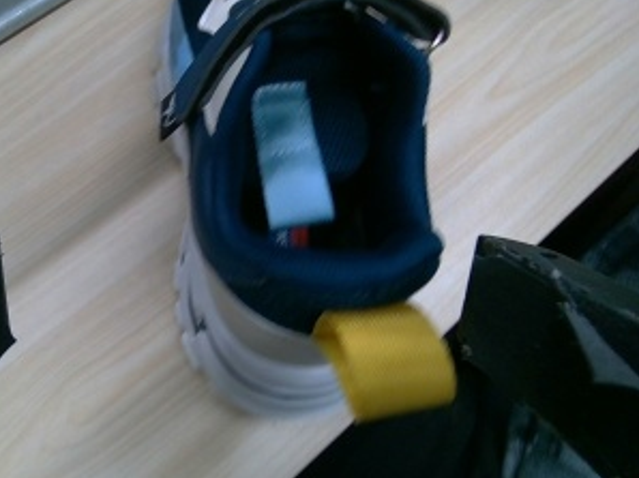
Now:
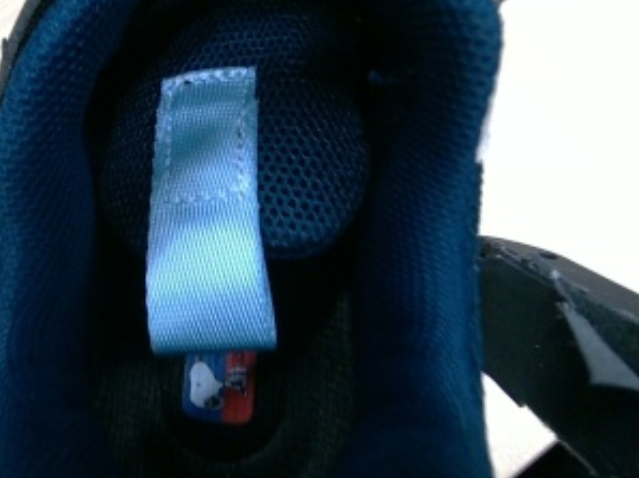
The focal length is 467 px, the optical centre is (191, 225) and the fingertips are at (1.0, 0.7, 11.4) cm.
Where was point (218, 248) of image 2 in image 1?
[301, 174]
